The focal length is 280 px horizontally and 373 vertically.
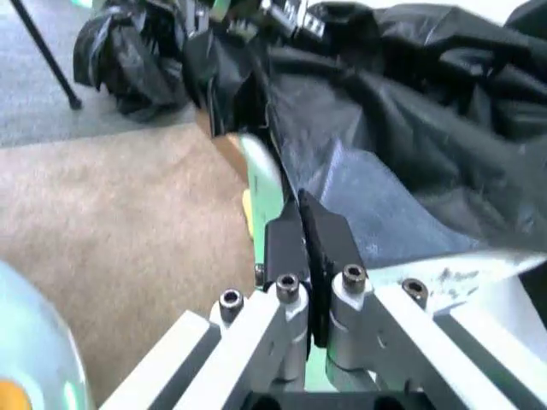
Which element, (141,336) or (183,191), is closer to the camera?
(141,336)

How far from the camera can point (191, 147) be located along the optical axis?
2.703ft

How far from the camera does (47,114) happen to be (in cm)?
77.5

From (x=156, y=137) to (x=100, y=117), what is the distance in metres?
0.172

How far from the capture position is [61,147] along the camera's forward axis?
0.711 meters

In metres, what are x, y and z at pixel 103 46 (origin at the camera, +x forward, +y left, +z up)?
(0.766, 0.463, 0.338)

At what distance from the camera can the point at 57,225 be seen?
0.572 metres

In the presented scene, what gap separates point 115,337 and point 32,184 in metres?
0.378

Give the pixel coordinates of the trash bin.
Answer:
[478, 283]

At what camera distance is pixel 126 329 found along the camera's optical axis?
18.91 inches

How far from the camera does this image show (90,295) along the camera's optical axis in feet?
1.649

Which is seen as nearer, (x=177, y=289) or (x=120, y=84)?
(x=177, y=289)

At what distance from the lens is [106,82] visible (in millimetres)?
816

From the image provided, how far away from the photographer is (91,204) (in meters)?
0.622

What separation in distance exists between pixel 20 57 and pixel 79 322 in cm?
84.4

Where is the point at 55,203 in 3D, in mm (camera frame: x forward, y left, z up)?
(604, 472, 8)

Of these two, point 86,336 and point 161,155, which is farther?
point 161,155

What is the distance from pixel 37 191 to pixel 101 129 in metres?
0.223
